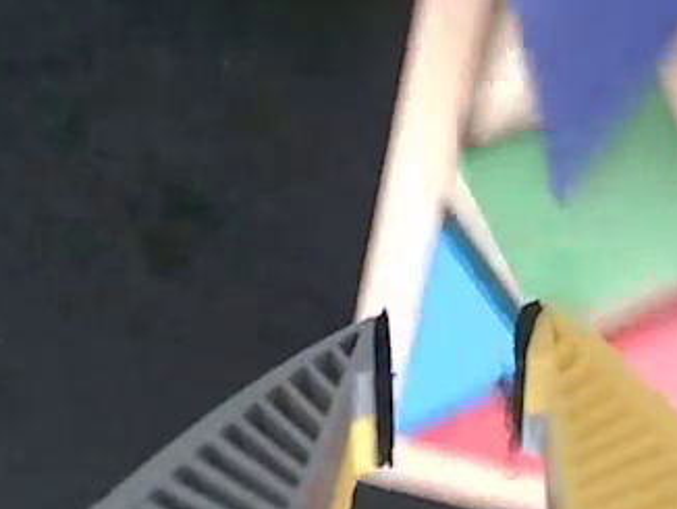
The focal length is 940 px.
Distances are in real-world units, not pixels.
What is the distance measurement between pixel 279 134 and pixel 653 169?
64mm

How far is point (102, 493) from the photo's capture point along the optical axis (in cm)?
21.2

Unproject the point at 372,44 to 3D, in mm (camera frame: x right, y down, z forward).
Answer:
(6, -35, 155)

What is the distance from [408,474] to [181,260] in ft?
0.201

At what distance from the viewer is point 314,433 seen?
10.8cm

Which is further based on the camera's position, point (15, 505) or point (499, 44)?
point (15, 505)

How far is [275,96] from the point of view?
16.3cm

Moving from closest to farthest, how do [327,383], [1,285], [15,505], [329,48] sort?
[327,383] → [329,48] → [1,285] → [15,505]

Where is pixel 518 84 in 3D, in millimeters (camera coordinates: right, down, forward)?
(29, -28, 151)

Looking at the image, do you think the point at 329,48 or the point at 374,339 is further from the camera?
the point at 329,48

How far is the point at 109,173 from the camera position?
0.579 feet

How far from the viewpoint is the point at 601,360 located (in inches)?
4.54

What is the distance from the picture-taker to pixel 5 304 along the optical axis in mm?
195

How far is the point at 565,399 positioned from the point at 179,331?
9.9 cm

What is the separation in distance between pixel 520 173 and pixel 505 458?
6.1 cm

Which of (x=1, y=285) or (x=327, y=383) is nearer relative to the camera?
(x=327, y=383)

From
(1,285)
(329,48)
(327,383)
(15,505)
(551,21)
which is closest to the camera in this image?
(327,383)

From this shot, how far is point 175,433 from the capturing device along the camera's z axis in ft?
0.658

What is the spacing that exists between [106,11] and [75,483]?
0.104 meters

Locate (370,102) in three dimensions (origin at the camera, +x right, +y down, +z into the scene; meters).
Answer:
(0.005, -0.026, 0.160)

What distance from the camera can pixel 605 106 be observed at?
14.1 cm

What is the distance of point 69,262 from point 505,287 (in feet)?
0.273

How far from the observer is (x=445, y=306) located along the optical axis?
0.170m
